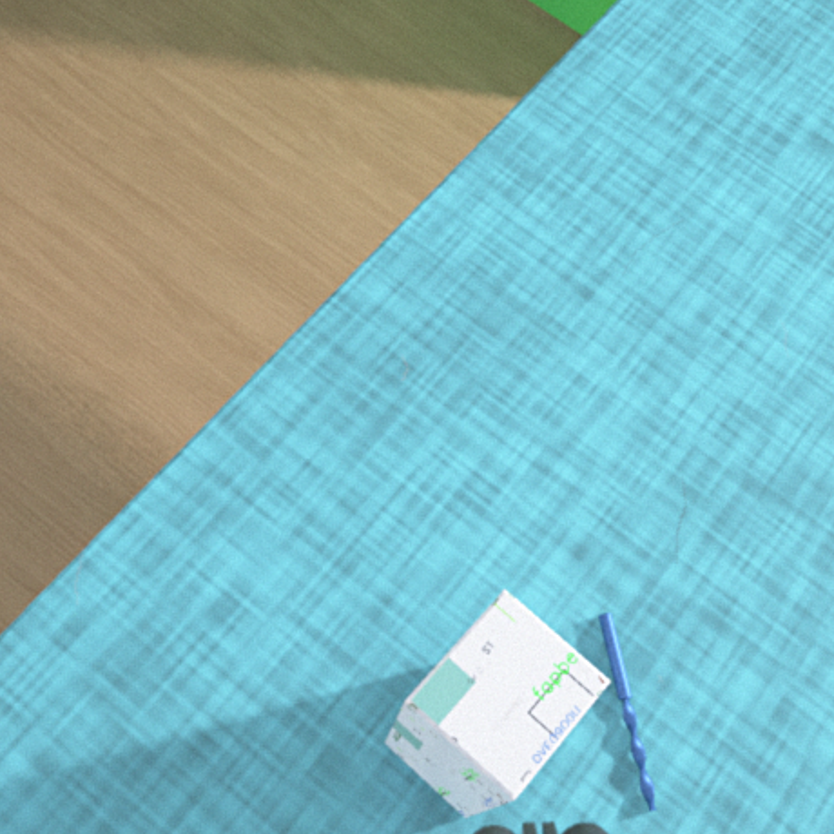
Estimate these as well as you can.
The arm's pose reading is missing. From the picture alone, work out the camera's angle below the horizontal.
65 deg.

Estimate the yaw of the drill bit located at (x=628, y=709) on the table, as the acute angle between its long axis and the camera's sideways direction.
80 deg.

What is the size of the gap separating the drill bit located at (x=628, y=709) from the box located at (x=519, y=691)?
2.4 cm.

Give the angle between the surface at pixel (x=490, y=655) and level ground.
0 deg.

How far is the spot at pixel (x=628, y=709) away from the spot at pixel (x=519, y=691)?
8.9 cm.

